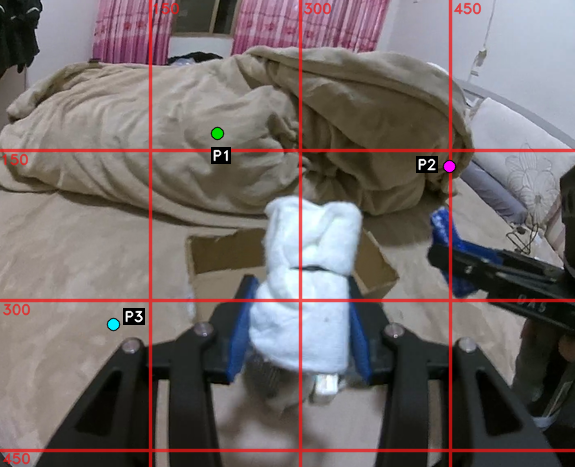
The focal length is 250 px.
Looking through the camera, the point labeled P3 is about 9.2 in away.
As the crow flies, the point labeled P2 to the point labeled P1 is 20.0 in.
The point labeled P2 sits 19.1 in from the camera.
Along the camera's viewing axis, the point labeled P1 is 13.7 in out.
